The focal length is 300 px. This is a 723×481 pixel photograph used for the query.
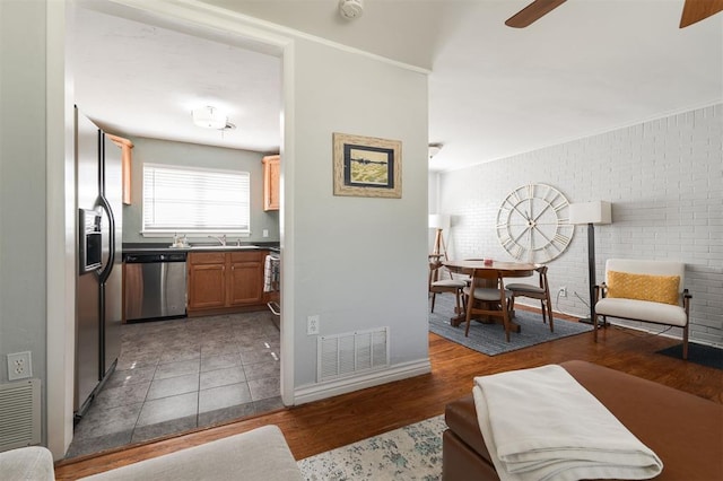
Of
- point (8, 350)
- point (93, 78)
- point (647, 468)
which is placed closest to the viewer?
point (647, 468)

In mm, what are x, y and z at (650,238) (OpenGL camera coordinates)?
(3395, 20, -3549)

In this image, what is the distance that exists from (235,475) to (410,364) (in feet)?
6.05

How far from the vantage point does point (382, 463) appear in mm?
1490

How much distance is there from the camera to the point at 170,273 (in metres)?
4.07

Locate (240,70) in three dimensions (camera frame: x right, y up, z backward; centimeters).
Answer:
(-107, 150, -266)

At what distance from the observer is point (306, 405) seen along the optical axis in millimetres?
2002

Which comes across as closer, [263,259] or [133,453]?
[133,453]

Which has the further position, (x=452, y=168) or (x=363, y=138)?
(x=452, y=168)

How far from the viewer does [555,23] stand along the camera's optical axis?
79.7 inches

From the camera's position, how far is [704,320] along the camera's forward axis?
10.5ft

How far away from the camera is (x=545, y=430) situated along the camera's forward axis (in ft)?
2.83

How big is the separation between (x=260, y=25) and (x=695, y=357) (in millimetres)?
4601

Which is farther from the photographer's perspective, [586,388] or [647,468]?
[586,388]

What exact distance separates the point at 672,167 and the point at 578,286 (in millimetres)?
1732

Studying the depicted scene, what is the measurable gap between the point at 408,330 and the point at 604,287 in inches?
103

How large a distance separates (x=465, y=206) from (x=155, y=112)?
16.9 feet

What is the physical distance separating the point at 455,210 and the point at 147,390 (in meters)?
5.61

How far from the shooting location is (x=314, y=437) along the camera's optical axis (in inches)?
66.7

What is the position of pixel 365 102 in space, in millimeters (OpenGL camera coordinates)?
(30, 1037, -2262)

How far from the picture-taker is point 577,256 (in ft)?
13.8

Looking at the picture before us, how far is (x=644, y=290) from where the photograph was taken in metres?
3.21

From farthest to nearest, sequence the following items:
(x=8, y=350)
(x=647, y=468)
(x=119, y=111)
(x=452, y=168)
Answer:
(x=452, y=168), (x=119, y=111), (x=8, y=350), (x=647, y=468)
